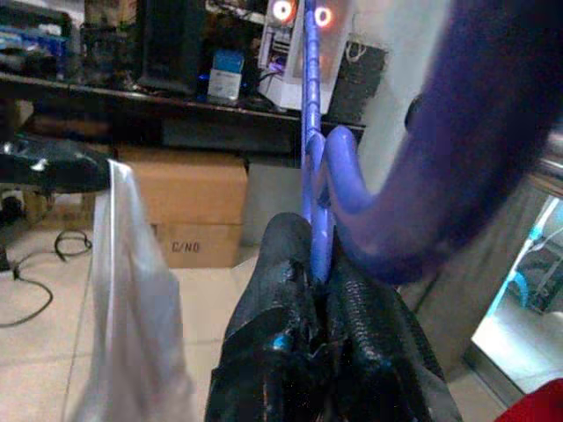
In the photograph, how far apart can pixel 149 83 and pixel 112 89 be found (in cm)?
11.1

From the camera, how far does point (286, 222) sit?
86mm

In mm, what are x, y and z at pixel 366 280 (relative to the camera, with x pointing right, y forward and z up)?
(16, 66, -14)

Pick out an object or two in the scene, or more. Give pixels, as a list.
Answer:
- white sheet [132,289]

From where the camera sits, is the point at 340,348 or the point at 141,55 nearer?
the point at 340,348

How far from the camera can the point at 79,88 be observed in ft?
3.424

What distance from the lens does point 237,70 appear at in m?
1.271

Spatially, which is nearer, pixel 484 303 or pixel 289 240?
pixel 289 240

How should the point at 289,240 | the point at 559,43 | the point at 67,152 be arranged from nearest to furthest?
the point at 559,43, the point at 289,240, the point at 67,152

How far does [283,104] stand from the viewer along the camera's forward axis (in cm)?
122.0

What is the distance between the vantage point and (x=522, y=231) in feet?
3.013

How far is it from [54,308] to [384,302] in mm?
1329

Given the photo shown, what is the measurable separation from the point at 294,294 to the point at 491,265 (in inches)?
42.01

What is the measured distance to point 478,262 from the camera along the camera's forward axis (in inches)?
38.43

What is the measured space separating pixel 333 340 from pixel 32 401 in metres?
1.131

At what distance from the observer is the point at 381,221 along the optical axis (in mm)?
63

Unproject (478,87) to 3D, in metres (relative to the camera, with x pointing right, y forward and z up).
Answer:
(0.031, 0.055, 0.018)

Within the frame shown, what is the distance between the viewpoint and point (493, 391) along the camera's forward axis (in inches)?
43.84
